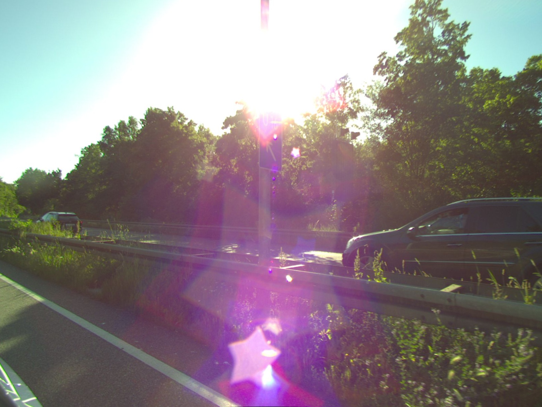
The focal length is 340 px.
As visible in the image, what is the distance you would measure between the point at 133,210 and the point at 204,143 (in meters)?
12.7

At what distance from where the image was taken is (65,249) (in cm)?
870

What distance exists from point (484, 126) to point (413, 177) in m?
3.72

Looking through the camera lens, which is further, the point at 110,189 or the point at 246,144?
the point at 110,189

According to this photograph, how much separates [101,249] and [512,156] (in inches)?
993

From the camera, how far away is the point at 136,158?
36.4 meters

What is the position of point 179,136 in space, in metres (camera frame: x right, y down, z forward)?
(-9.44, -6.72, 34.63)

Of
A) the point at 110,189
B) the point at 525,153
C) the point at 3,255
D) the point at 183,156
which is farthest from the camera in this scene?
the point at 110,189

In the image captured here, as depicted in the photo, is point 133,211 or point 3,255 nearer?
point 3,255

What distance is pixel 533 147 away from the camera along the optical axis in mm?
25531

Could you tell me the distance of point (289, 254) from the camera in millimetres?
13230

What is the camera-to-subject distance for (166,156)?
1347 inches

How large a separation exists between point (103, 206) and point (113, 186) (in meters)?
5.56

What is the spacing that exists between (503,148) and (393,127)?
8199 mm

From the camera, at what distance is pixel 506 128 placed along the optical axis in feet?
84.4

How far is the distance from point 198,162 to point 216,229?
15.3 metres

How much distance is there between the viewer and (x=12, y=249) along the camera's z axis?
1069 cm

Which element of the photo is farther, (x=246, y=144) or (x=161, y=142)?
(x=161, y=142)

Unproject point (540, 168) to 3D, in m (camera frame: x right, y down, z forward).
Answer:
(22.38, -2.80, 28.15)

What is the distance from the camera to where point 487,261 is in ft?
17.8

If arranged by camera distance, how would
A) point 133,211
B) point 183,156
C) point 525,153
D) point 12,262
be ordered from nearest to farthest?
point 12,262 < point 525,153 < point 183,156 < point 133,211

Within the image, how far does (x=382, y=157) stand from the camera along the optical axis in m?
49.6

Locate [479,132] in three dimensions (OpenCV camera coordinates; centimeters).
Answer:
(1046, -347, 1698)
